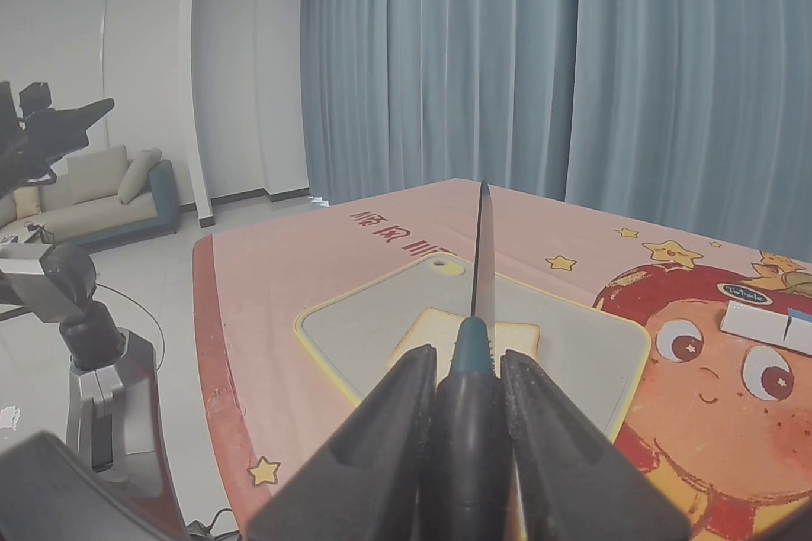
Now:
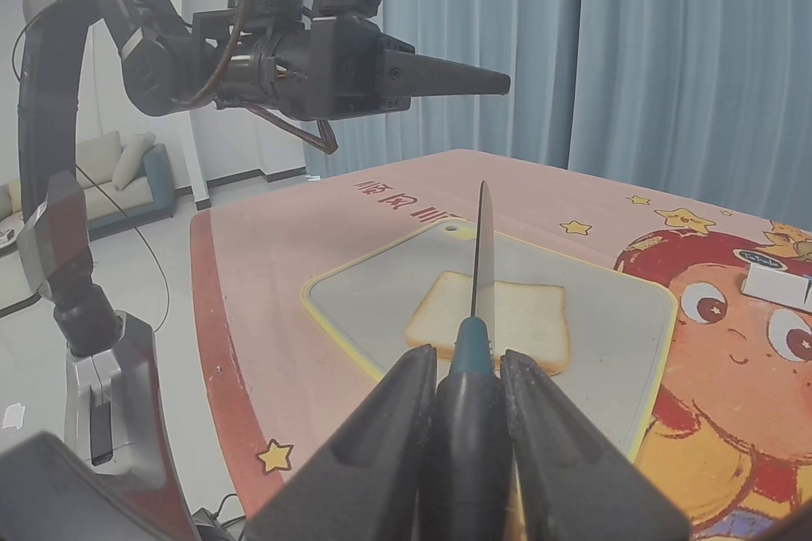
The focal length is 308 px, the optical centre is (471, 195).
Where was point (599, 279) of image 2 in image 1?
[575, 317]
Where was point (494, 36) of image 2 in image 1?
[493, 65]
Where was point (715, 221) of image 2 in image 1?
[702, 253]
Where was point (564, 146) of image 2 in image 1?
[561, 175]
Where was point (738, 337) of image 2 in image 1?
[710, 375]
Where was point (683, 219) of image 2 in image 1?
[669, 253]
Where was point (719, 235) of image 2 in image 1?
[705, 269]
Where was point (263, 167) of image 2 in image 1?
[267, 187]
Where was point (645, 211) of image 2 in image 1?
[633, 244]
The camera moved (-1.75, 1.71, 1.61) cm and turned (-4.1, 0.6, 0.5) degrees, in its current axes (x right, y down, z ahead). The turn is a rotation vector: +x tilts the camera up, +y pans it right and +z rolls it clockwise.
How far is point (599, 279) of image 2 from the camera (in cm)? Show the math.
In image 1: (575, 317)
Lens distortion: too large to triangulate
Depth by eye ≈ 24.8 cm
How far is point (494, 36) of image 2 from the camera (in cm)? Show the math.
In image 1: (493, 65)
Lens distortion: too large to triangulate
Depth by eye ≈ 118.7 cm
